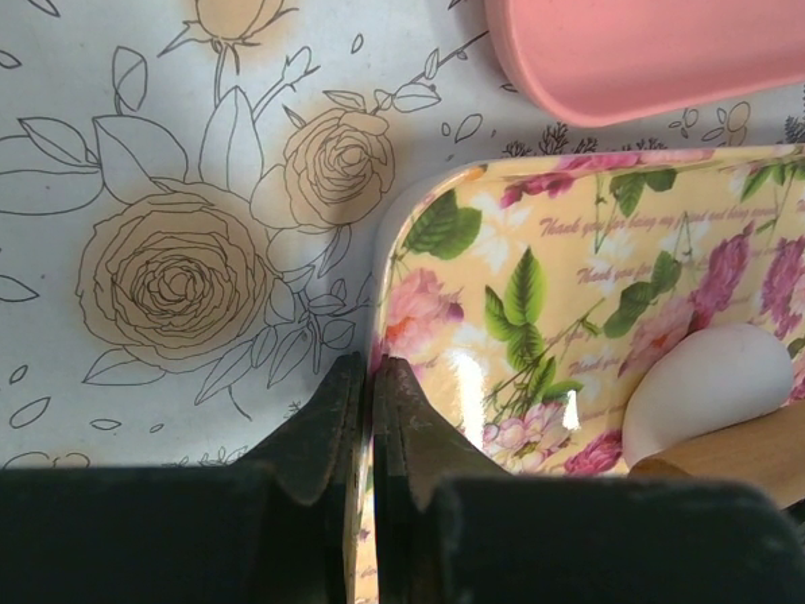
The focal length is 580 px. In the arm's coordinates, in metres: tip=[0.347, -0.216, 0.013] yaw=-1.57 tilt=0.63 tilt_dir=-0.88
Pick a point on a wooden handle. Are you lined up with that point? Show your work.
Wooden handle: at (792, 450)
Going straight down, the gripper lands at: (366, 362)
Gap right in the image ≈ 0.146 m
Gap up in the image ≈ -0.058 m
Image right, in the arm's axes = (cos(yaw), sin(yaw)) = (cos(-1.57), sin(-1.57)) = (0.001, -1.000)
Image up, in the arm's axes = (-sin(yaw), cos(yaw)) = (1.000, 0.001)
Move = gap right · image right + gap up · image up = 0.146 · (0.001, -1.000) + (-0.058) · (1.000, 0.001) = (-0.058, -0.146) m
New position = tip + move = (0.347, -0.216) + (-0.058, -0.146) = (0.289, -0.362) m
Length of the move = √((-0.058)² + (-0.146)²) = 0.157 m
Lined up (within 0.02 m)? 0.157 ≥ 0.02, so no
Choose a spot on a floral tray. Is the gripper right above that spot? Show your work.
Floral tray: at (561, 259)
Going straight down, the gripper lands at: (366, 362)
Gap right in the image ≈ 0.061 m
Gap up in the image ≈ 0.018 m
Image right, in the arm's axes = (cos(yaw), sin(yaw)) = (cos(-1.57), sin(-1.57)) = (0.001, -1.000)
Image up, in the arm's axes = (-sin(yaw), cos(yaw)) = (1.000, 0.001)
Move = gap right · image right + gap up · image up = 0.061 · (0.001, -1.000) + 0.018 · (1.000, 0.001) = (0.018, -0.061) m
New position = tip + move = (0.347, -0.216) + (0.018, -0.061) = (0.365, -0.277) m
Length of the move = √(0.018² + (-0.061)²) = 0.064 m
Lined up (within 0.02 m)? 0.064 ≥ 0.02, so no
